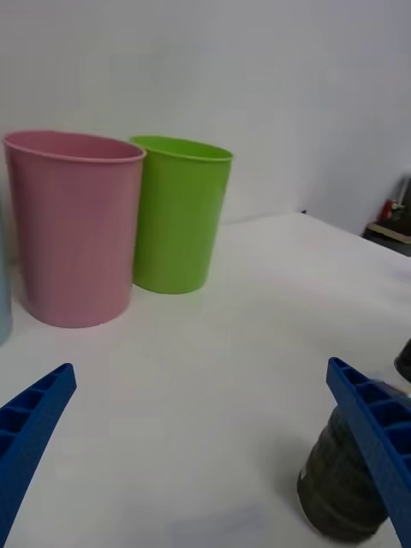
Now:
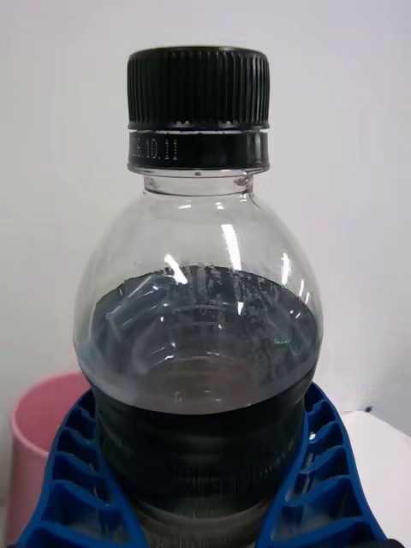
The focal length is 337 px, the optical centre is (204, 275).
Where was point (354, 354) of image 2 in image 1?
[294, 158]
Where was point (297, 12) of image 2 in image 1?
out of view
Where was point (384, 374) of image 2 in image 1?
[319, 181]
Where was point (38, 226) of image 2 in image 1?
out of view
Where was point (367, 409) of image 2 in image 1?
[303, 212]
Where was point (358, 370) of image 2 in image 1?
[297, 174]
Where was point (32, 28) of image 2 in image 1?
out of view
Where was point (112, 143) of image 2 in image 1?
out of view
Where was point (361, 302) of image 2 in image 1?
[303, 103]
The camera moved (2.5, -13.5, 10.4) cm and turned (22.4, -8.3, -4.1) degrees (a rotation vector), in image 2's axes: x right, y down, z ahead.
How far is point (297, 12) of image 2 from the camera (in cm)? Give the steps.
In image 1: out of view, so can't triangulate
Depth by eye ~ 51.1 cm
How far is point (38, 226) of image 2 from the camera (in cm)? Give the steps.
In image 1: out of view, so can't triangulate
Depth by eye ~ 41.5 cm
